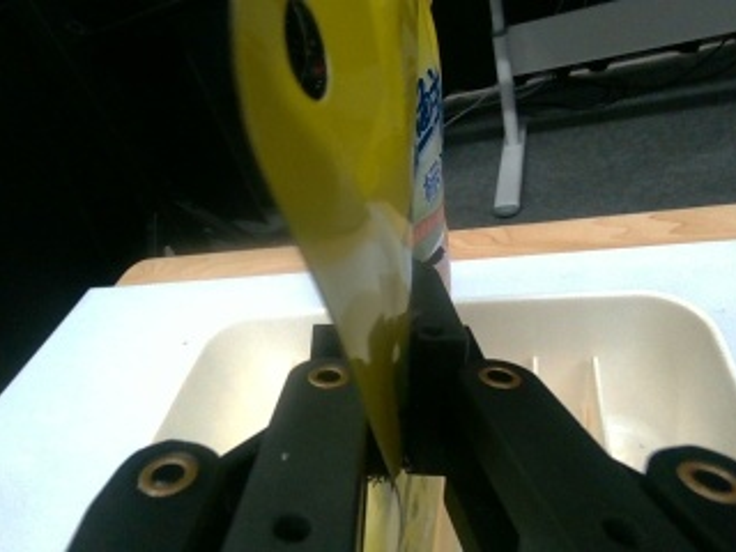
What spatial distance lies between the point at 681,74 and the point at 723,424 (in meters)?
2.114

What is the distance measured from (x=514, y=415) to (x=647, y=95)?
2119 mm

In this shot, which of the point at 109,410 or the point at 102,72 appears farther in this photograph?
the point at 102,72

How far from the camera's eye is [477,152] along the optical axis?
184.5 cm

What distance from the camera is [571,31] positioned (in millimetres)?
1602

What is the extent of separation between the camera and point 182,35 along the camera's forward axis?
1.285m

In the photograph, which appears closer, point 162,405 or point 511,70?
point 162,405

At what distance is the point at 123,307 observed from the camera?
1.629 ft

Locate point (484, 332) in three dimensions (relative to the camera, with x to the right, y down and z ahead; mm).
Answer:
(55, 27, 243)

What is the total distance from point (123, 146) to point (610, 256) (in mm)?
1257

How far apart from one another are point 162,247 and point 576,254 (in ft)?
4.437

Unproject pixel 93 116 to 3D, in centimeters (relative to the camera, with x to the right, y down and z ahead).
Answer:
(-68.3, -39.8, 119.2)

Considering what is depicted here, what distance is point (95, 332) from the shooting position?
47.6 centimetres

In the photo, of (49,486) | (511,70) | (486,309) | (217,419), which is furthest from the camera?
(511,70)

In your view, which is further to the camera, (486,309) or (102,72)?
(102,72)

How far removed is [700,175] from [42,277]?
1697mm

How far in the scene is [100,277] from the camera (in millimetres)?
1206

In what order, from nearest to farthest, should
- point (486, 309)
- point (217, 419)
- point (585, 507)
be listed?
point (585, 507) → point (486, 309) → point (217, 419)

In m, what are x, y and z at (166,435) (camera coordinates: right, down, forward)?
(-0.097, 0.077, 0.234)

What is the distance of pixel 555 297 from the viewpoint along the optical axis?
22.4cm

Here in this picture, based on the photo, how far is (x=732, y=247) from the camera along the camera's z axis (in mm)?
349

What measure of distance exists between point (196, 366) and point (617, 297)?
20.3 cm

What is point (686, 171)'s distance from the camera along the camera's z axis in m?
1.461
